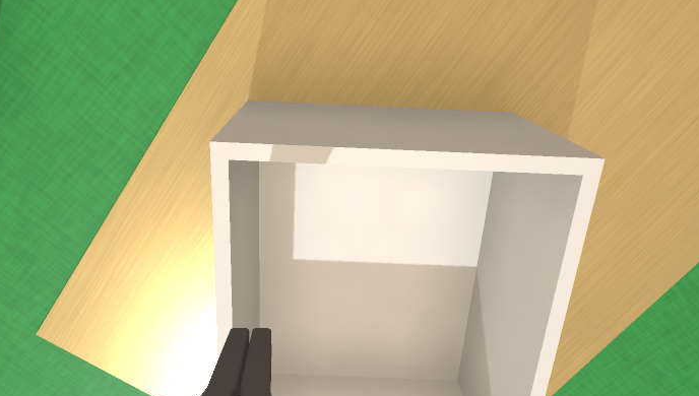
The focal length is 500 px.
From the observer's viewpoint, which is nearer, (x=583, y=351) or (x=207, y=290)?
(x=207, y=290)

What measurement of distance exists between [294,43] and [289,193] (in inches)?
3.01

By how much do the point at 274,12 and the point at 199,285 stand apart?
0.512 ft

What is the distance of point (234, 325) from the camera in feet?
0.648

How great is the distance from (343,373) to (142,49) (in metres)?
0.216

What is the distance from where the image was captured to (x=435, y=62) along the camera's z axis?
0.250 metres

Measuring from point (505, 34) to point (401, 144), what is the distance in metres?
0.107

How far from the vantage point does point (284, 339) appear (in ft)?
0.977

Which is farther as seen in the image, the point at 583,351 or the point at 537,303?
the point at 583,351

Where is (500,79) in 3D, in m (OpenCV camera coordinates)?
(0.075, -0.059, 0.255)

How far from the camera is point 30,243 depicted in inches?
10.81

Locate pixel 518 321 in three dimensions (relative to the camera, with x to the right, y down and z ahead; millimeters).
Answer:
(75, 55, 226)

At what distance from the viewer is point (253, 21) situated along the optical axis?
0.240 metres

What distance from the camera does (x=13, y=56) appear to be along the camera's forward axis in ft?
0.790

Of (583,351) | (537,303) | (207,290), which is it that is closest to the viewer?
(537,303)

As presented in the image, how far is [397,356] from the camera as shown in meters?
0.305

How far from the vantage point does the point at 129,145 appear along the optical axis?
259 millimetres

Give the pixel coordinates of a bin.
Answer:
(398, 268)
